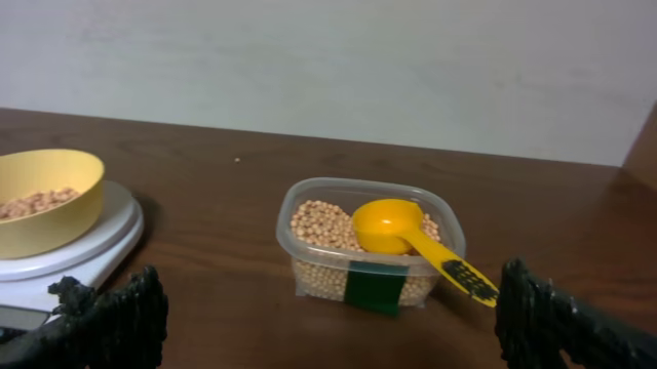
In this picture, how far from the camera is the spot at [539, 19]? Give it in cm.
About 51.6cm.
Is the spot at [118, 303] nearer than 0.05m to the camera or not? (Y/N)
N.
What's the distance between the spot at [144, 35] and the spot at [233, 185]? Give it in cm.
About 31.1cm.
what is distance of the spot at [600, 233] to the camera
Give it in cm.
About 40.4cm.
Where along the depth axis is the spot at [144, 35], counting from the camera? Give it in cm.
About 54.4cm.
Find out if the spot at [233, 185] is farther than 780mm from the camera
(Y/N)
N.
